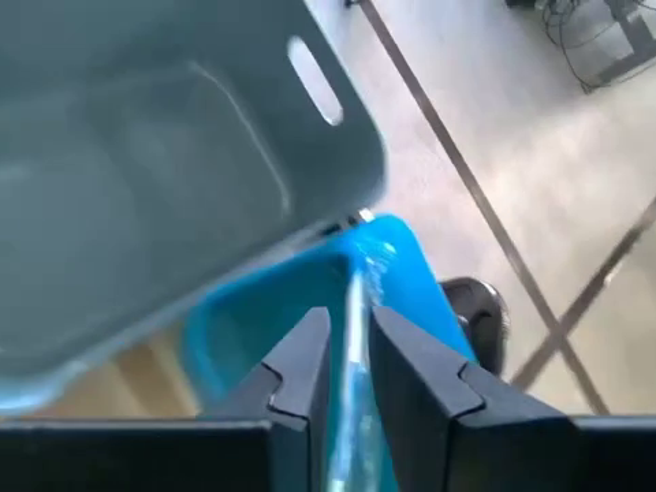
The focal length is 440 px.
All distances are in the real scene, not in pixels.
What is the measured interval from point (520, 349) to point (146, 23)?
172.0cm

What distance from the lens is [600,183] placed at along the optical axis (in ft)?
7.71

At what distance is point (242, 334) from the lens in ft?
0.75

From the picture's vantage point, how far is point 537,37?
2422 mm

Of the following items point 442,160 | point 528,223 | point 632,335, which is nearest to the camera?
point 442,160

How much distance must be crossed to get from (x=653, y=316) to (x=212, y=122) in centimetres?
267.2

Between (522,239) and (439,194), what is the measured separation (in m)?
0.46

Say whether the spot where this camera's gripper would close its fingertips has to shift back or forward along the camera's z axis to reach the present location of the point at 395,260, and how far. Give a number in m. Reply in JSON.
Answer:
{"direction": "forward", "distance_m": 0.119}

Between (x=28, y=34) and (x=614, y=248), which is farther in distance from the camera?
(x=614, y=248)

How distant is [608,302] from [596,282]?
0.371 ft

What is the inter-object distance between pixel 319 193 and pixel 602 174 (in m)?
2.62

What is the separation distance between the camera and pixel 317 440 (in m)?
0.07

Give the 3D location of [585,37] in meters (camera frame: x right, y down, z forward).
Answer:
(1.531, -1.241, 2.666)

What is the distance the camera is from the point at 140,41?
0.23 m

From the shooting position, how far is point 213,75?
0.26 metres

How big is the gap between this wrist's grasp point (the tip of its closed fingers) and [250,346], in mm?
132

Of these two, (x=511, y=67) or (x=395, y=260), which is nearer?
(x=395, y=260)

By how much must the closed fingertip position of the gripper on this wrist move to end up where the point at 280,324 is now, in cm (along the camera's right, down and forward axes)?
(-3.2, 2.3, 12.5)

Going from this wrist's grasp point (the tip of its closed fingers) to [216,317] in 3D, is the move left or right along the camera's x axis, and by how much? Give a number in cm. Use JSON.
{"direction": "left", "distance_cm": 6.4}

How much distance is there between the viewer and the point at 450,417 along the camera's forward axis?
6.1cm

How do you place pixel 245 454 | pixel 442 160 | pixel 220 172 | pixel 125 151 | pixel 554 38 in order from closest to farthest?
pixel 245 454
pixel 125 151
pixel 220 172
pixel 442 160
pixel 554 38

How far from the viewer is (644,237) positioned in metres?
2.44

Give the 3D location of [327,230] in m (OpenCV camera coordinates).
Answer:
(-0.001, -0.008, 0.232)

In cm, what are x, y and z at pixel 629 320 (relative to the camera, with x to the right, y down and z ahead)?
(142.4, 35.3, 212.6)

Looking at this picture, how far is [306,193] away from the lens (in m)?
0.26

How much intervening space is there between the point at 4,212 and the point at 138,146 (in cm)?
7.0

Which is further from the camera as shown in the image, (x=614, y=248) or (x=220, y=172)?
(x=614, y=248)
